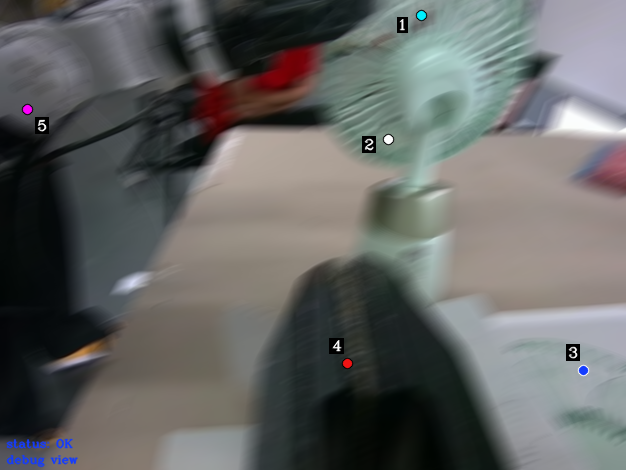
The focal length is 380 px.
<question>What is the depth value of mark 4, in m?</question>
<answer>Its depth is about 0.061 m.</answer>
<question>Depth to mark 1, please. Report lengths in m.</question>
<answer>Its depth is about 0.237 m.</answer>
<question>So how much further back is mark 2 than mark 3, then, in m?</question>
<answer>Just about 0.107 m.</answer>
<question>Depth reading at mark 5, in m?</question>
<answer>About 0.241 m.</answer>
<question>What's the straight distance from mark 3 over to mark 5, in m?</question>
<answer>Best guess: 0.341 m.</answer>
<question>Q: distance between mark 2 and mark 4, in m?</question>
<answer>About 0.238 m, straight-line.</answer>
